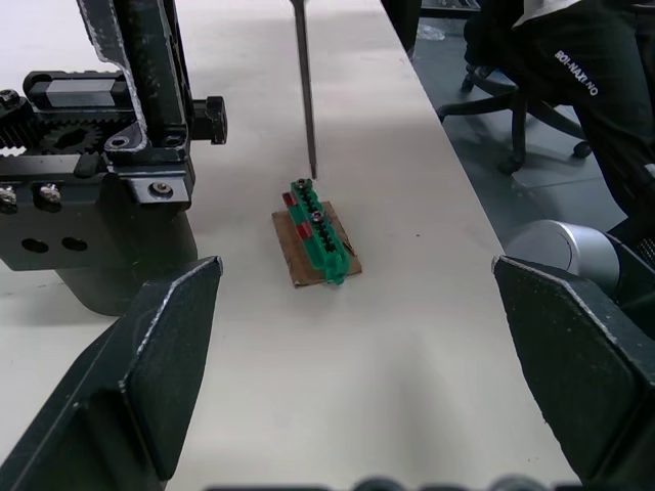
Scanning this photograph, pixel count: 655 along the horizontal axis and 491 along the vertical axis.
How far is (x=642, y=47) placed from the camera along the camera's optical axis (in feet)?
2.921

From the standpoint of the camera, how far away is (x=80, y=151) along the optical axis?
111mm

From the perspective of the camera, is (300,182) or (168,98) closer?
(168,98)

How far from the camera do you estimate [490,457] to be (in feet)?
0.382

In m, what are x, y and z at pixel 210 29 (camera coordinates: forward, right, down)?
(0.295, -0.085, -0.157)

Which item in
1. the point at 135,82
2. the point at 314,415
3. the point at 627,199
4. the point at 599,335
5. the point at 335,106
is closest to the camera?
the point at 599,335

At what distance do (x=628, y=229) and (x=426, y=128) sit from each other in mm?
787

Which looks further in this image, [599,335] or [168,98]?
[168,98]

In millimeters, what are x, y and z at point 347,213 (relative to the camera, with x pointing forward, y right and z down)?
(180, 10, -13)

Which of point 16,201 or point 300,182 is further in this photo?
point 300,182

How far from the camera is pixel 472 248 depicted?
0.553 feet

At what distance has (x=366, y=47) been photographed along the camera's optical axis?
28.7 centimetres

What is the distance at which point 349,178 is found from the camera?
195mm

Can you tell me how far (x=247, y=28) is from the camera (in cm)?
29.9

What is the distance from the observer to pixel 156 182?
0.106 m

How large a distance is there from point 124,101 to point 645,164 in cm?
98.4

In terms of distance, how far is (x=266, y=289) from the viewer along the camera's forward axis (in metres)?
0.153

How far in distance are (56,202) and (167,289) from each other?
0.048 meters

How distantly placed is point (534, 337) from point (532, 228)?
0.999ft

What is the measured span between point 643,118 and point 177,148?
1037mm

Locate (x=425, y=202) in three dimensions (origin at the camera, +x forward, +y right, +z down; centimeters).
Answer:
(18.6, 4.6, -1.9)

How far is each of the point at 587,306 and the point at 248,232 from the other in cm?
13.1

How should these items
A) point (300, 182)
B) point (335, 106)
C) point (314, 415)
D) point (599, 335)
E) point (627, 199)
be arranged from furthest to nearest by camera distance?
point (627, 199) → point (335, 106) → point (300, 182) → point (314, 415) → point (599, 335)
